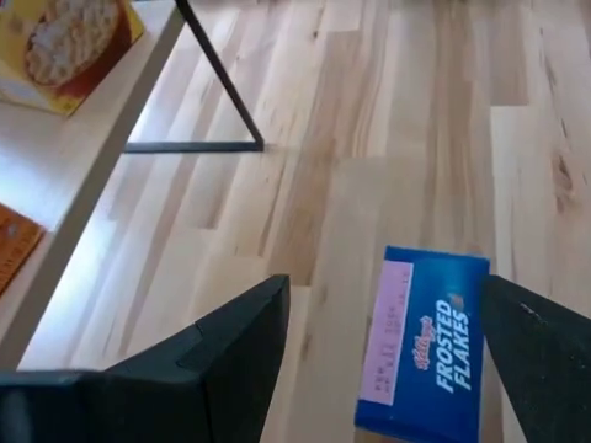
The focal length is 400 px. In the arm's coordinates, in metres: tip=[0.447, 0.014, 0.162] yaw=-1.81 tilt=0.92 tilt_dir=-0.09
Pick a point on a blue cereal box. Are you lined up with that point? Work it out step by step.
Blue cereal box: pixel (418, 405)
Where the gripper would land if it went straight down: (404, 341)
Gap right in the image ≈ 0.003 m
Gap up in the image ≈ -0.022 m
Image right, in the arm's axes = (cos(yaw), sin(yaw)) = (cos(-1.81), sin(-1.81)) = (-0.237, -0.972)
Image up, in the arm's axes = (-sin(yaw), cos(yaw)) = (0.972, -0.237)
Move = gap right · image right + gap up · image up = 0.003 · (-0.237, -0.972) + (-0.022) · (0.972, -0.237) = (-0.022, 0.002) m
Goal = tip + move = (0.447, 0.014) + (-0.022, 0.002) = (0.425, 0.016) m
Distance to move = √((-0.022)² + 0.002²) = 0.022 m
Lined up (within 0.02 m)? 0.022 ≥ 0.02, so no
